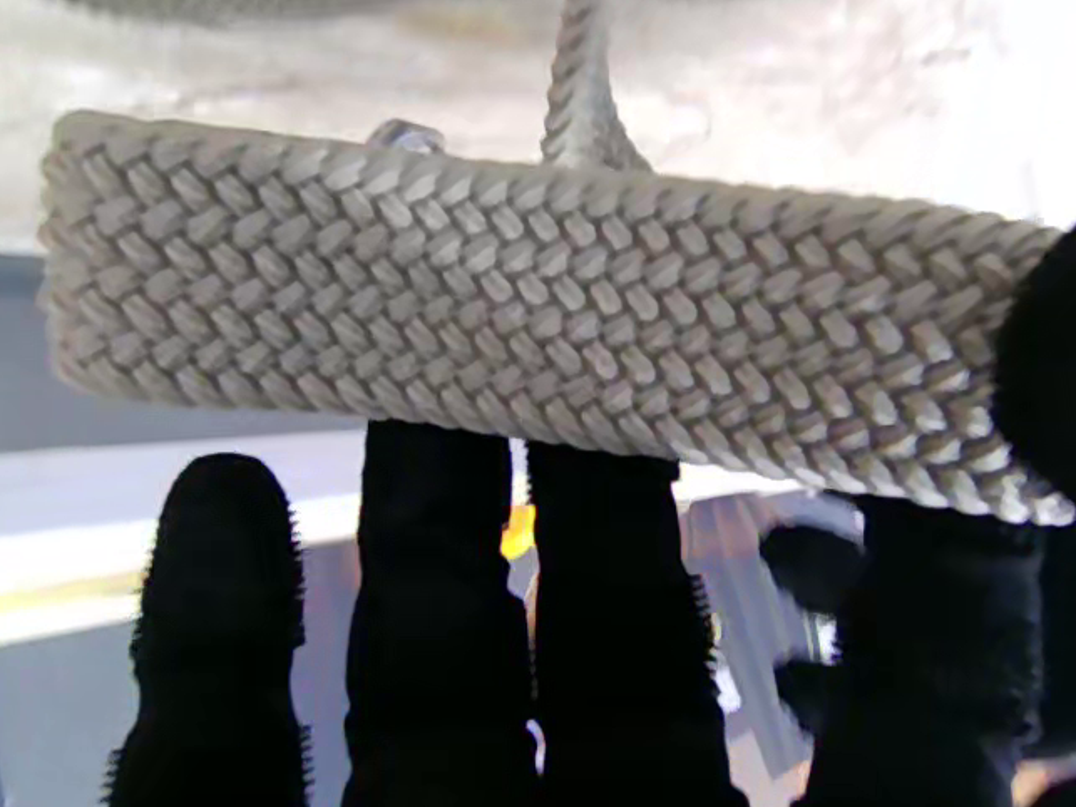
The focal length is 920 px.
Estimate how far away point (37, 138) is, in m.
0.28
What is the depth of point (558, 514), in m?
0.11
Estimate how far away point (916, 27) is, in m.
0.32
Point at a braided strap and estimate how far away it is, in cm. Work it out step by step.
Pixel: (643, 315)
Edges: (543, 439), (580, 168)
Apparent size = √((580 - 543)² + (439 - 168)²) = 274 px
True size ≈ 3.0 cm
Depth = focal length × true size / apparent size = 920 × 3.0 / 274 = 10.1 cm
